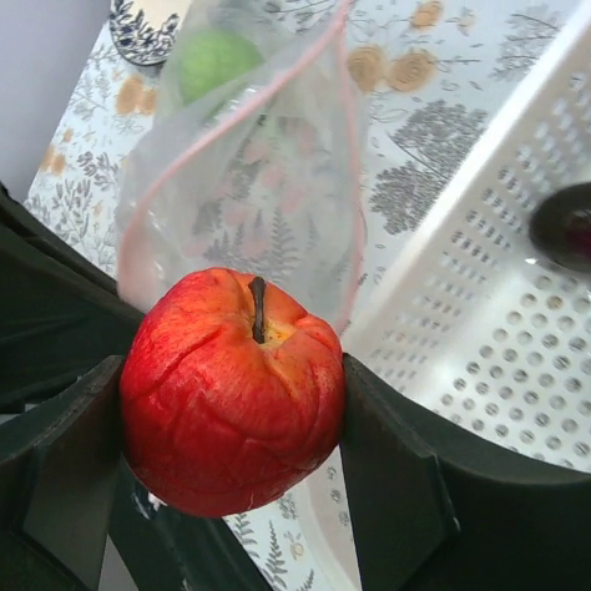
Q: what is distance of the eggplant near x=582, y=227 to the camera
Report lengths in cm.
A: about 21.9 centimetres
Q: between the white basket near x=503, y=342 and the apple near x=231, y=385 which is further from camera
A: the white basket
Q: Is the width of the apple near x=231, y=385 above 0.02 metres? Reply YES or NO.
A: YES
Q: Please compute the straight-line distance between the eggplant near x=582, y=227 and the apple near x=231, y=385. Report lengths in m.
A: about 0.200 metres
